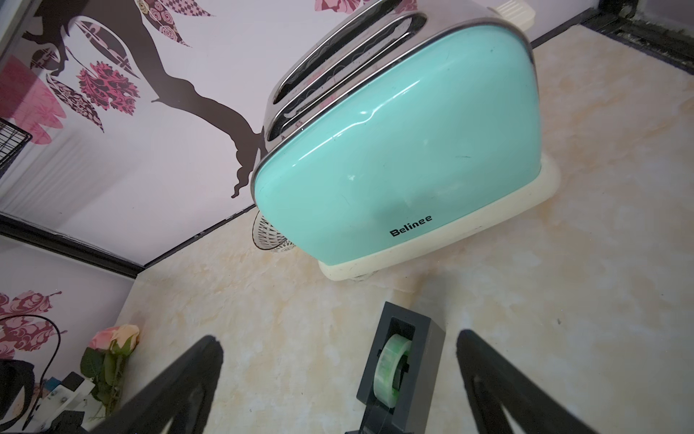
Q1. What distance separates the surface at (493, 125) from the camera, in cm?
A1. Around 17.8 cm.

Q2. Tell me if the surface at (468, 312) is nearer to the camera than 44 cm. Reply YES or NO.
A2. YES.

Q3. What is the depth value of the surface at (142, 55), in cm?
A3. The depth is 38.2 cm.

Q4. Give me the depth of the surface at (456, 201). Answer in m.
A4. Roughly 0.231 m.

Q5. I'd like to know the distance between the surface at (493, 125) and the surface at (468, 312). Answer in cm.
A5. Looks like 16.4 cm.

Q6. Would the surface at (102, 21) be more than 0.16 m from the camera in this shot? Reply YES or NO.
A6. YES.

